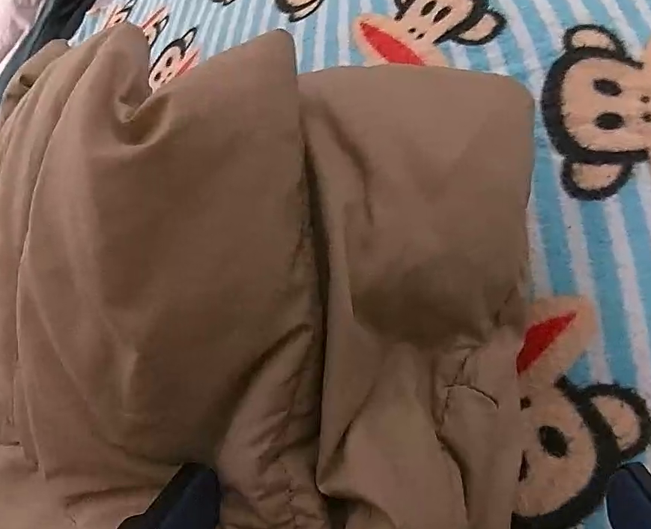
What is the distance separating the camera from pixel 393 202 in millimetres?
110

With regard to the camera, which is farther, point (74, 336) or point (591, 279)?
point (591, 279)

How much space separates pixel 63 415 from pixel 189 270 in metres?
0.056

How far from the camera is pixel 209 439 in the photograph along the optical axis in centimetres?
11.0

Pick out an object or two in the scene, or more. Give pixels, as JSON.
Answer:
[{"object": "jacket", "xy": [245, 276]}, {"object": "dark teal garment", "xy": [56, 13]}]

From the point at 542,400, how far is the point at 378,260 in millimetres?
78

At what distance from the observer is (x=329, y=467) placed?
0.339ft

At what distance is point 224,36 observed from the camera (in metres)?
0.313

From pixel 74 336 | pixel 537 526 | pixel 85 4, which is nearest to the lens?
pixel 74 336

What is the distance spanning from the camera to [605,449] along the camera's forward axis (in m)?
0.119

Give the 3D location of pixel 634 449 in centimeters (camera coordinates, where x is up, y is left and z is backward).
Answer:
(-5.7, -9.7, -11.3)

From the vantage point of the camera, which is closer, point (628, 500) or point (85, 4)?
point (628, 500)

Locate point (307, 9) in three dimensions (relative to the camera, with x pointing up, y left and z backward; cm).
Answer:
(16.8, 1.9, -27.1)

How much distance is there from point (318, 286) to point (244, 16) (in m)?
0.281

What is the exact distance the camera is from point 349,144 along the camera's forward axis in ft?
0.381

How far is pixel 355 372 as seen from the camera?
10.9 cm

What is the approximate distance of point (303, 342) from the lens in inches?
4.34
